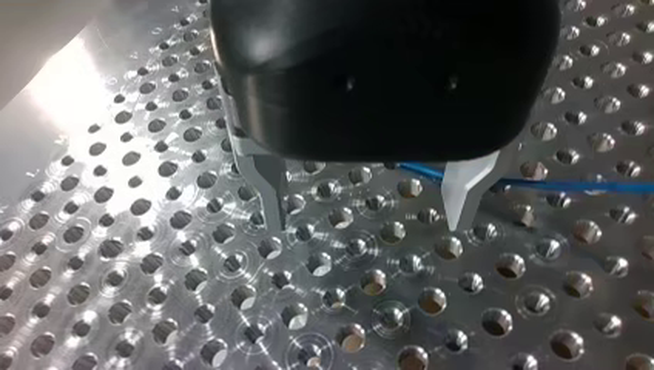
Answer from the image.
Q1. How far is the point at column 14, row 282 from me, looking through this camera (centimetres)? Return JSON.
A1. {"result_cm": 18.0}

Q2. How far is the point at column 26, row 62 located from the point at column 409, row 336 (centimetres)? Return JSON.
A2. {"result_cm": 25.5}

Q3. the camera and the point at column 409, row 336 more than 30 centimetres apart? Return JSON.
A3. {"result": false}

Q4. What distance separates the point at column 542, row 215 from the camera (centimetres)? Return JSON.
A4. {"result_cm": 16.2}

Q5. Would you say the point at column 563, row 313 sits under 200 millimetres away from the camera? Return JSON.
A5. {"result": true}

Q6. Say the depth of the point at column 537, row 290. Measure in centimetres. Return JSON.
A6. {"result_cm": 14.8}

